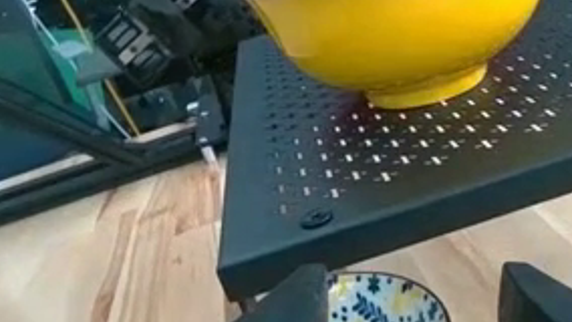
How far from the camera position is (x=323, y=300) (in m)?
0.094

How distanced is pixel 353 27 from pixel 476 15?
0.128 feet

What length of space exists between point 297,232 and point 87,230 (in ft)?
1.757

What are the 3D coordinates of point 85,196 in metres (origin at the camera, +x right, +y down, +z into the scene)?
(-0.228, 0.041, 0.778)

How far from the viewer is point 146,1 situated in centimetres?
56.1

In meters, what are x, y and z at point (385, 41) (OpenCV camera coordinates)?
(0.032, -0.038, 0.206)

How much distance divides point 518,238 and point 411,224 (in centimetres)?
26.6

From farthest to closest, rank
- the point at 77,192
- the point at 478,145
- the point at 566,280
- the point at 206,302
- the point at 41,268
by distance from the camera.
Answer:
the point at 77,192 > the point at 41,268 > the point at 206,302 > the point at 566,280 > the point at 478,145

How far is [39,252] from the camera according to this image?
0.667 m

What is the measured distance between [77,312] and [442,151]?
0.401 m

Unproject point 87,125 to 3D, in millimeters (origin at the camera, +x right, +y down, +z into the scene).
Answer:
(-226, -40, 783)

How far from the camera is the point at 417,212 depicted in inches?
6.91

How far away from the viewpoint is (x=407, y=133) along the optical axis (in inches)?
8.90

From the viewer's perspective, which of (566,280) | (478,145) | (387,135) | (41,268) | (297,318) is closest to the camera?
(297,318)

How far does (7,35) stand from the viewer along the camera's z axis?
286.7 cm

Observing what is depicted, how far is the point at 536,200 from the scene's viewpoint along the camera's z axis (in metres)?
0.176

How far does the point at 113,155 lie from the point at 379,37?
2.063 ft

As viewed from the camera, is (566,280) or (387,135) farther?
(566,280)

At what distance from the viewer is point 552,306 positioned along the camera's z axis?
8.3 cm

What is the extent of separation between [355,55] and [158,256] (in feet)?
1.291

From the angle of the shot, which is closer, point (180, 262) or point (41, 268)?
point (180, 262)

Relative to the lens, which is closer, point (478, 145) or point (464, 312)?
point (478, 145)

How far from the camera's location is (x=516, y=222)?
16.94 inches
